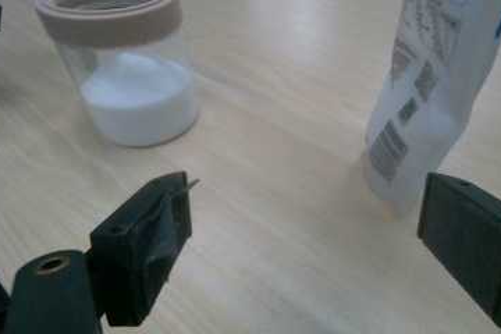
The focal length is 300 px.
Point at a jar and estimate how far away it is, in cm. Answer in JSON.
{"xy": [117, 38], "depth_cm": 16.3}
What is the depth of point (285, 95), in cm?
27.6
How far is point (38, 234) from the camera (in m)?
0.17
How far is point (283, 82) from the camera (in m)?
0.29
